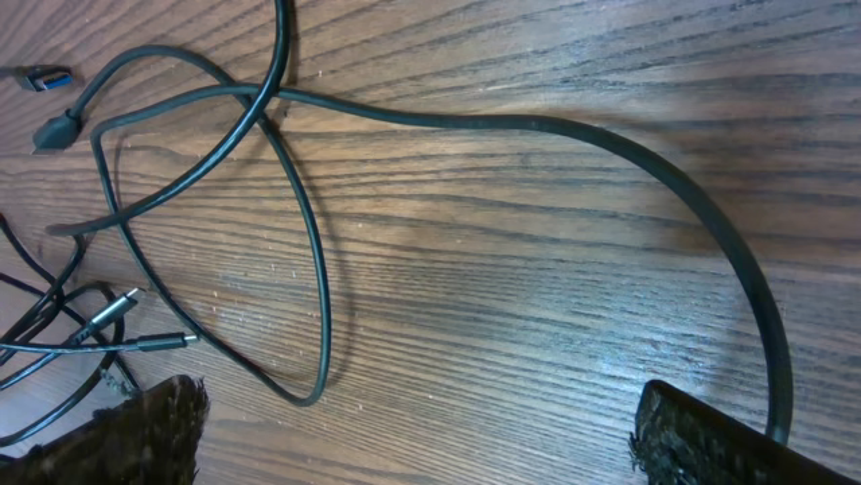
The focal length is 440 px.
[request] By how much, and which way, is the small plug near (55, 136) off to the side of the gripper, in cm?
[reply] Left: 20.7 centimetres
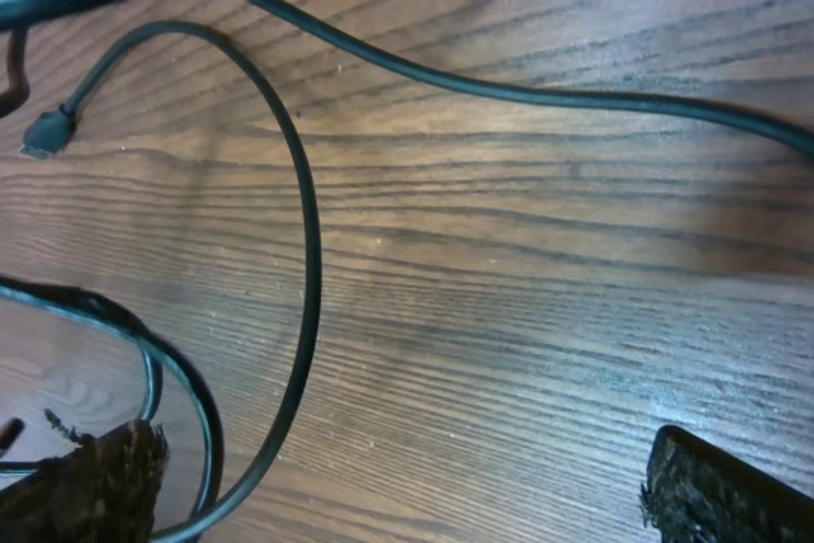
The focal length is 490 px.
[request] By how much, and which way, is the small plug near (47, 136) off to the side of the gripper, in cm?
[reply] Left: 18.7 centimetres
